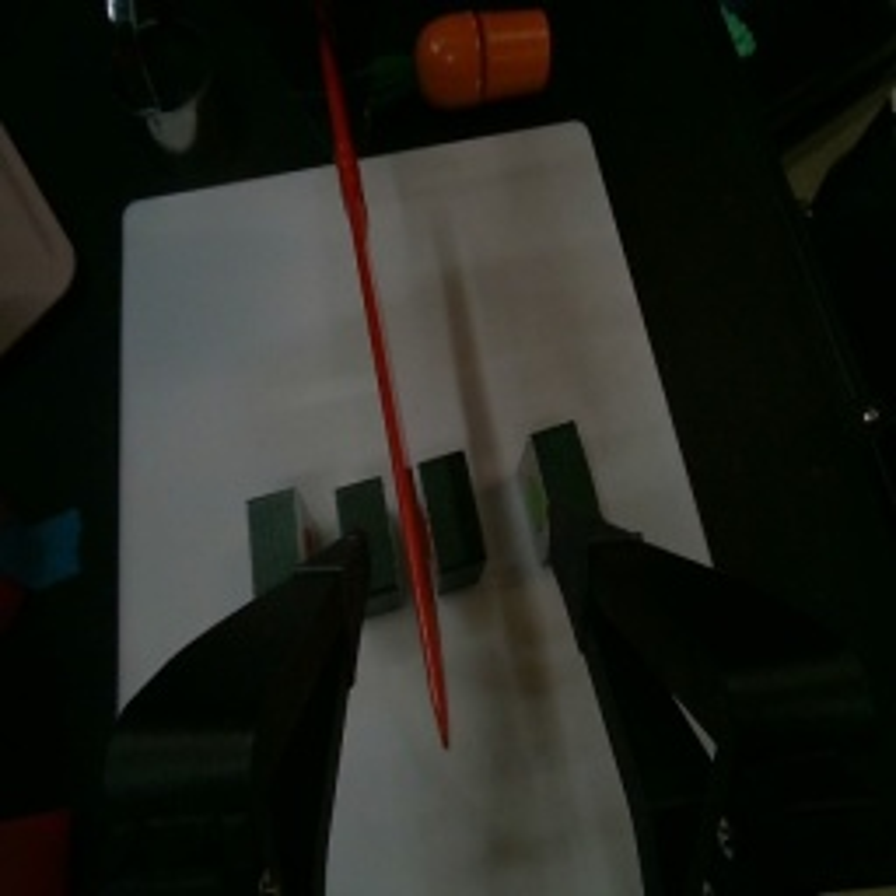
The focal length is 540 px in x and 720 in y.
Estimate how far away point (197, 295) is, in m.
0.266
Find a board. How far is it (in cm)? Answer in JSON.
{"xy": [246, 316], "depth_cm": 26.2}
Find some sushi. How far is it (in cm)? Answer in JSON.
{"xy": [449, 509], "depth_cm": 19.6}
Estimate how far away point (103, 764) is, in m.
0.204
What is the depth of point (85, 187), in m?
0.289
